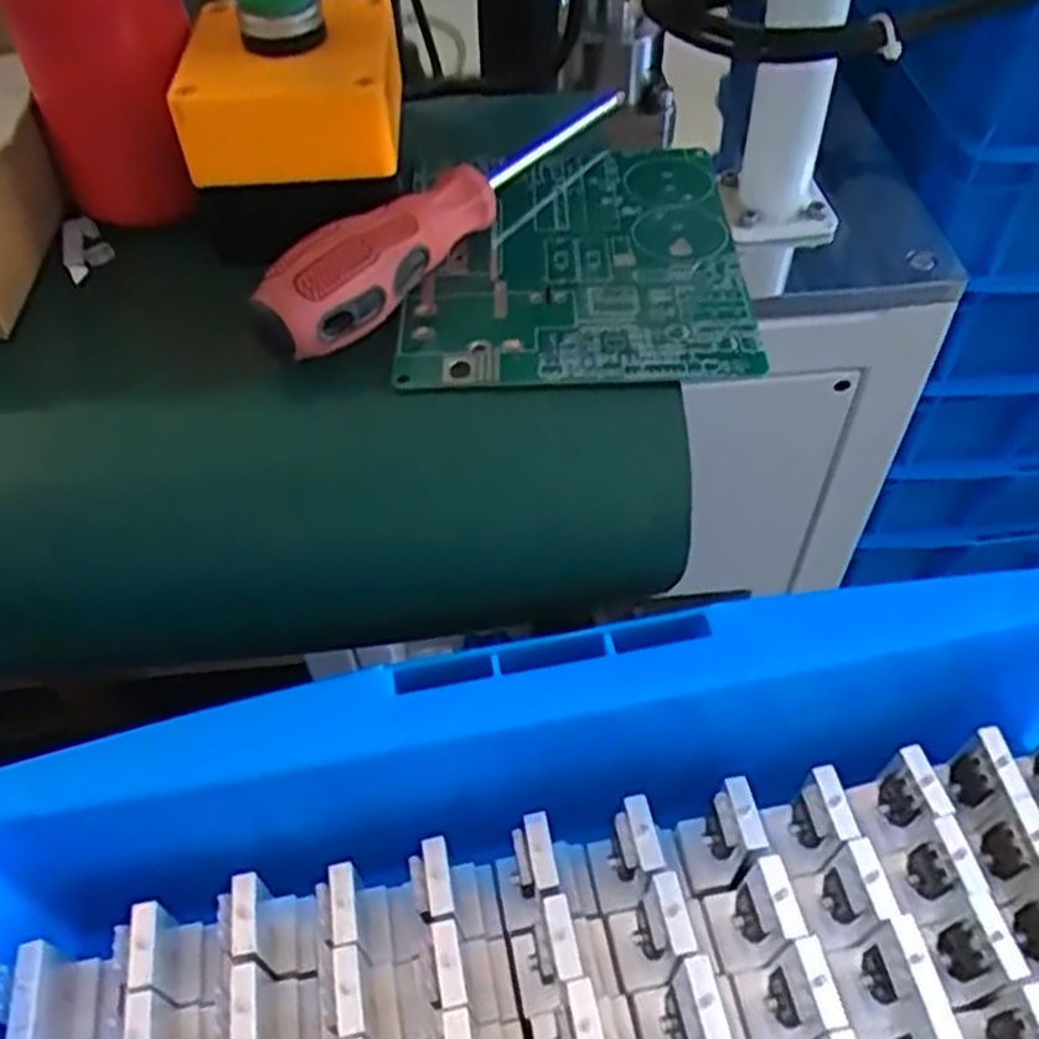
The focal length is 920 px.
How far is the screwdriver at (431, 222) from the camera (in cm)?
34.1
